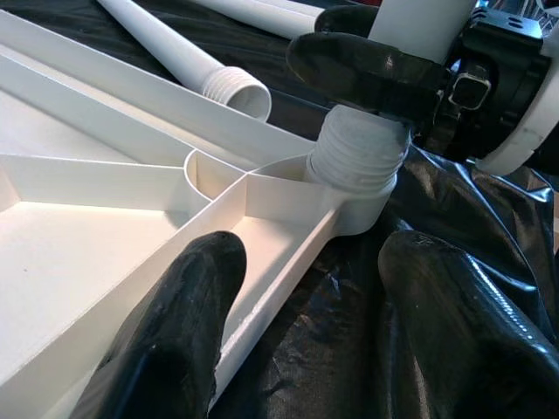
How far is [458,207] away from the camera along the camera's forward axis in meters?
0.24

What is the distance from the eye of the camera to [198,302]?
0.07 metres

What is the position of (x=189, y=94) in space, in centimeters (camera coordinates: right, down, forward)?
(-6.2, -7.7, 24.0)

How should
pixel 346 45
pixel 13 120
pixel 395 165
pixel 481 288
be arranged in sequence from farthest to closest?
pixel 13 120 → pixel 395 165 → pixel 346 45 → pixel 481 288

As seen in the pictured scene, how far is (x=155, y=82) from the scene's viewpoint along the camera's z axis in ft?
0.83

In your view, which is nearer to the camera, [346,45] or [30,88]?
[346,45]

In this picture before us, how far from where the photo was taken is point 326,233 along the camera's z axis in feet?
0.61

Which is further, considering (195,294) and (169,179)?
(169,179)

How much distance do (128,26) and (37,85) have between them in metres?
0.18

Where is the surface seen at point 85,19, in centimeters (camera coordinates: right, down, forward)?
(-23.8, -22.7, 42.7)

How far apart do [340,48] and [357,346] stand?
12.6cm

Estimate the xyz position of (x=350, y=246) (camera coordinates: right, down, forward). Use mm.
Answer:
(39, 22, 199)

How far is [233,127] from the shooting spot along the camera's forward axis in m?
0.23

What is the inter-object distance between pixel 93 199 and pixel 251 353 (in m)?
0.12

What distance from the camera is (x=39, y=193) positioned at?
19.3 cm

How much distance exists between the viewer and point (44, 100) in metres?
0.26

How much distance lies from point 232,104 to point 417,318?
244 mm

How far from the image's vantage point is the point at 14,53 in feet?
1.07

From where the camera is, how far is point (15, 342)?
140mm

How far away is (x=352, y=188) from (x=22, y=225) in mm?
175

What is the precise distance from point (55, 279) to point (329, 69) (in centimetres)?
15.5

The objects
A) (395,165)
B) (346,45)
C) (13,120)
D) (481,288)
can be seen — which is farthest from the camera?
(13,120)

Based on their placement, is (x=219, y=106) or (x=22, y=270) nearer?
(x=22, y=270)
